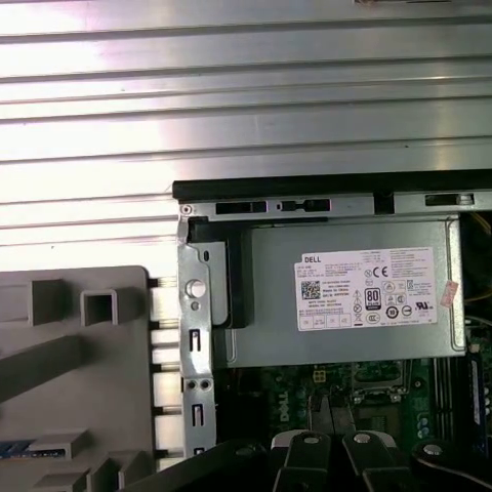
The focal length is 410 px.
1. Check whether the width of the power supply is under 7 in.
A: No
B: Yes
B
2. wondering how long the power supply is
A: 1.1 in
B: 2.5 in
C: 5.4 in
C
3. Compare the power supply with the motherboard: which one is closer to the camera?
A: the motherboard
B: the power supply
B
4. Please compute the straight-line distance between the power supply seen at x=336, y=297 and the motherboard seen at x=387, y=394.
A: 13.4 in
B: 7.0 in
B
